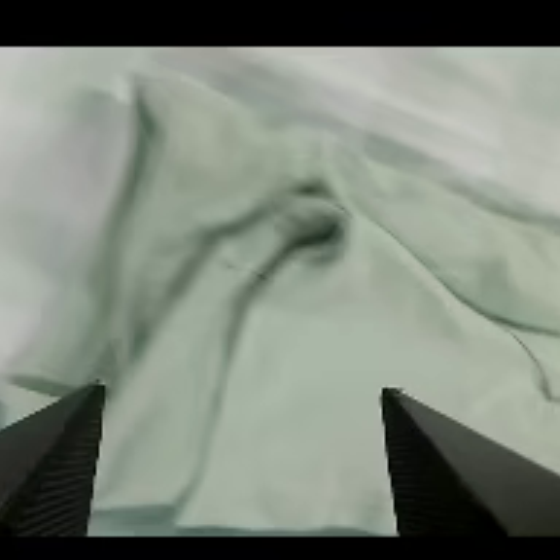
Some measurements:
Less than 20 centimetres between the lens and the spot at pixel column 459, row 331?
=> nope
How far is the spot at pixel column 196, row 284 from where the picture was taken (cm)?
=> 30.9 centimetres
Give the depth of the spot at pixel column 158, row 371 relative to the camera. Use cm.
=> 30.6 centimetres
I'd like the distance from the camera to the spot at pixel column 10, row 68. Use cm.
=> 26.4 centimetres
